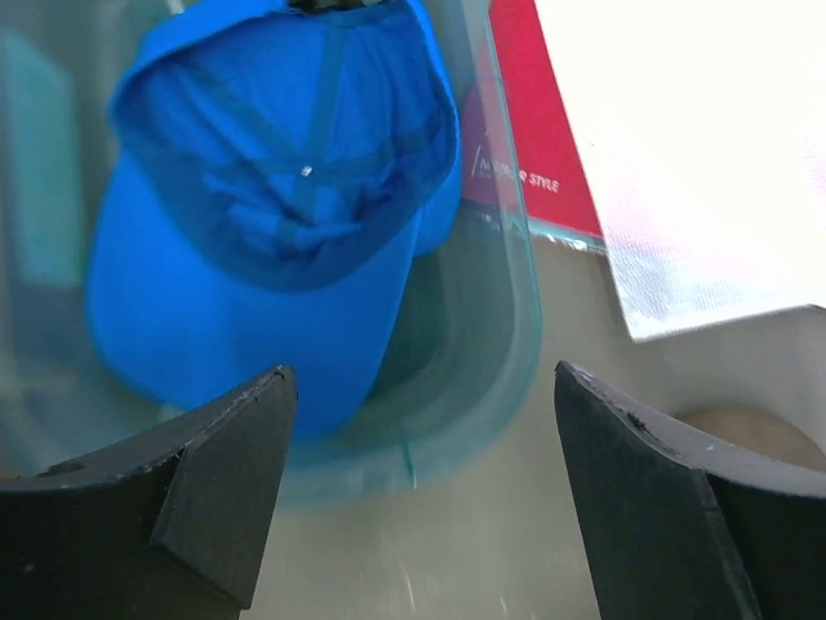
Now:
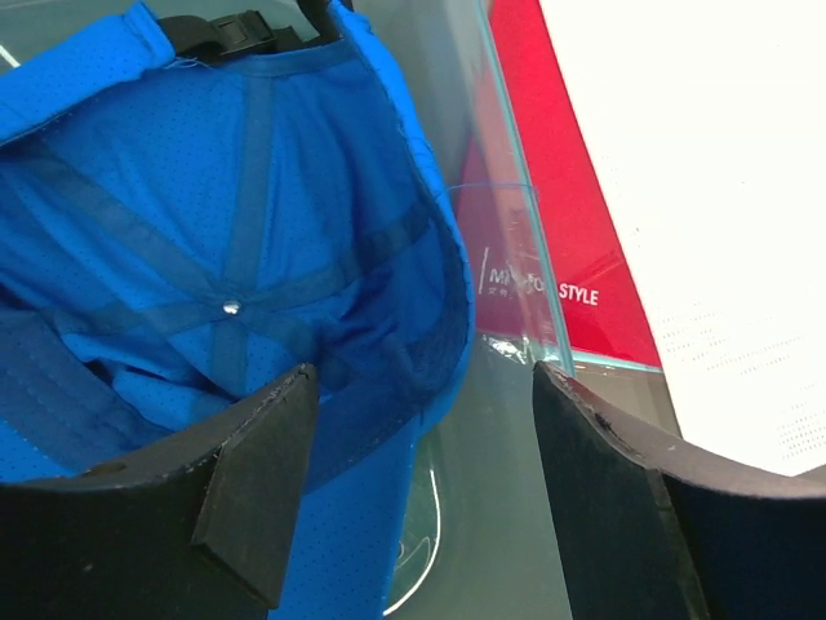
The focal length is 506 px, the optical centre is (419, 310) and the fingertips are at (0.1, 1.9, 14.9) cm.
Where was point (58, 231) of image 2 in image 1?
[206, 112]
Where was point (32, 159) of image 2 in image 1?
[191, 67]
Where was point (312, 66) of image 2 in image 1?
[372, 18]
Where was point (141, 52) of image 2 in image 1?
[266, 1]
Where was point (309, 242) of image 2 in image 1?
[360, 137]
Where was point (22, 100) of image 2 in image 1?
[190, 27]
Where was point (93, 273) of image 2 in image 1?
[225, 140]
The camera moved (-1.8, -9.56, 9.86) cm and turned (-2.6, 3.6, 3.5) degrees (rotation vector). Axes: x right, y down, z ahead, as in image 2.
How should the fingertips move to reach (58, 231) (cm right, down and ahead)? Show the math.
Match in image 1: (206, 112)
Lens distortion: small
With the camera's turn undone = (206, 112) rotated by (2.6, -3.6, -3.5) degrees = (150, 94)
Parallax in y = 94 − 231 = -137 px
Pixels from centre = 94 − 310 = -216 px
Depth = (focal length × move down − pixels from centre × move ahead) / parallax = (506 × (-9.56) − (-216) × 9.86) / (-137) = (-4837.36 − (-2129.76)) / (-137) = -2707.6 / (-137) = 19.8 cm
Right of the camera ≈ -14.3 cm
Down from the camera ≈ -3.1 cm
Offset = (right, down, depth) − fingertips = (-14.3, -3.1, 19.8) − (0.1, 1.9, 14.9) = (-14.4, -5.0, 4.9) cm
Between the fingers? no
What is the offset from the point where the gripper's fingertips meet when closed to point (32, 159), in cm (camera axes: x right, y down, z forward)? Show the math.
Match in image 1: (191, 67)
Lens distortion: small
With the camera's turn undone = (191, 67) rotated by (2.6, -3.6, -3.5) degrees = (130, 46)
Parallax in y = 46 − 159 = -113 px
Pixels from centre = 46 − 310 = -264 px
Depth = (focal length × move down − pixels from centre × move ahead) / parallax = (506 × (-9.56) − (-264) × 9.86) / (-113) = (-4837.36 − (-2603.04)) / (-113) = -2234.32 / (-113) = 19.8 cm
Right of the camera ≈ -15.4 cm
Down from the camera ≈ -6.0 cm
Offset = (right, down, depth) − fingertips = (-15.4, -6.0, 19.8) − (0.1, 1.9, 14.9) = (-15.5, -7.9, 4.9) cm
Between the fingers? no
